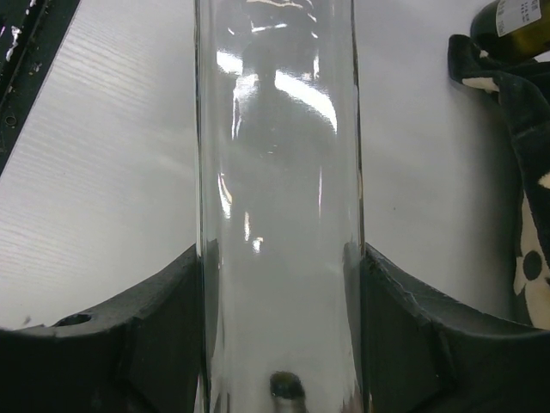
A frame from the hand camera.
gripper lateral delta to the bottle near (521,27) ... 24.0 centimeters to the right
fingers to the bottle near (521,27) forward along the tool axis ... 29.9 centimeters
